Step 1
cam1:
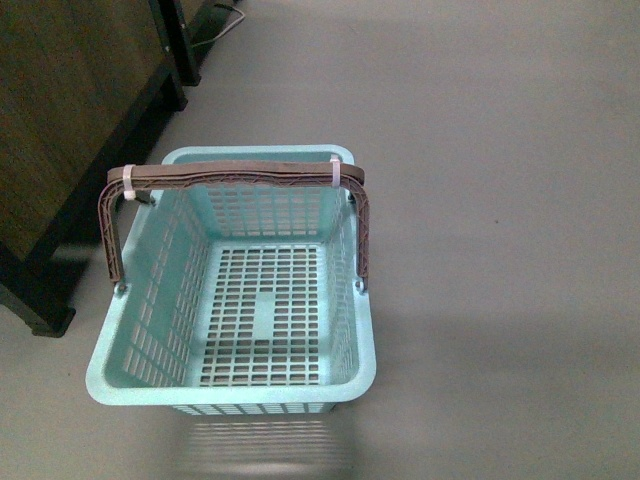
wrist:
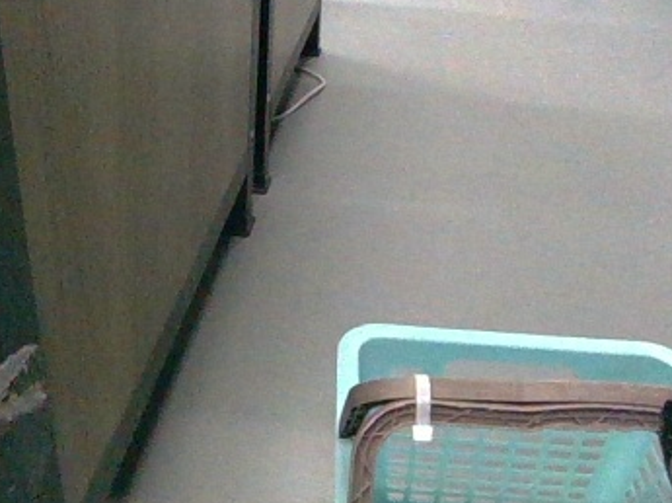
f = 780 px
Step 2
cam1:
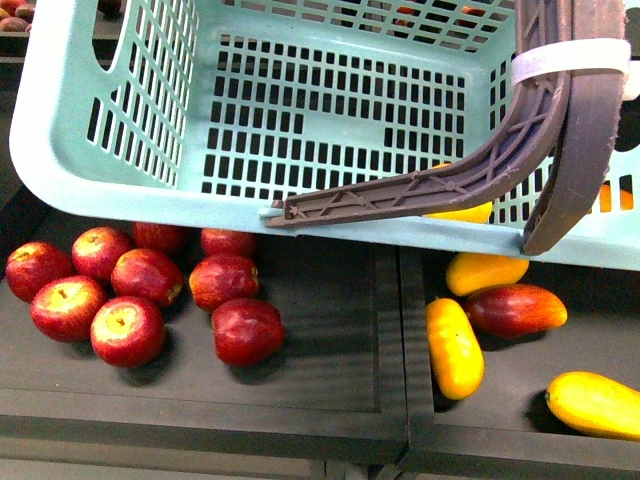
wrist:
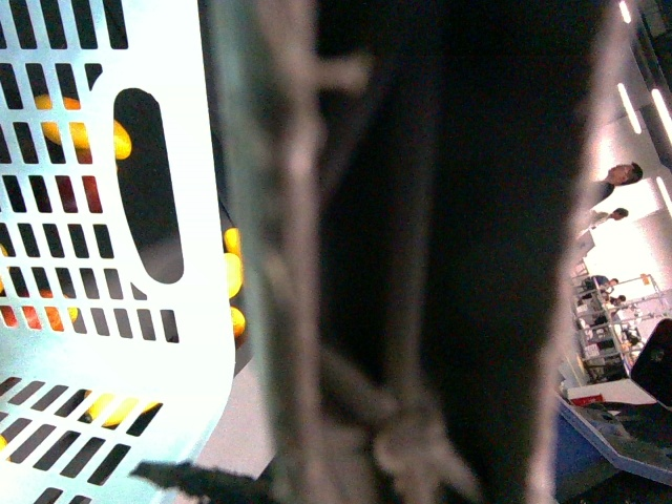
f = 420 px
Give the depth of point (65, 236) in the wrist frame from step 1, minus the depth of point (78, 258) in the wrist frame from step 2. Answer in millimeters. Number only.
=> 216
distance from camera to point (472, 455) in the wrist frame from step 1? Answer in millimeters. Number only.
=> 698
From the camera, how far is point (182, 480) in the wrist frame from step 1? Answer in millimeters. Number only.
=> 769
